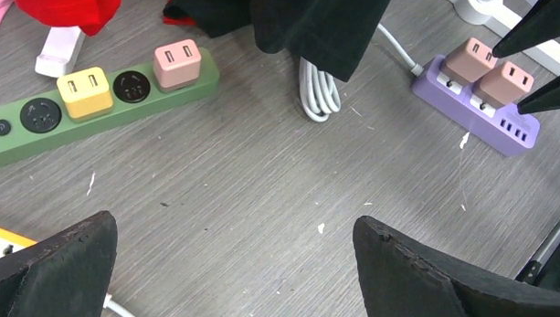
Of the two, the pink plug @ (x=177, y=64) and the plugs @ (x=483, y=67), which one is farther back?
The plugs is farther.
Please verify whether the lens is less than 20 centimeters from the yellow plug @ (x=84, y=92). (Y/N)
N.
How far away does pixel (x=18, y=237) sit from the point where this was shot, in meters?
It's about 0.309 meters away.
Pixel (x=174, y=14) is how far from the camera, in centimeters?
Pixel (x=174, y=14) sits about 45.0 centimeters away.
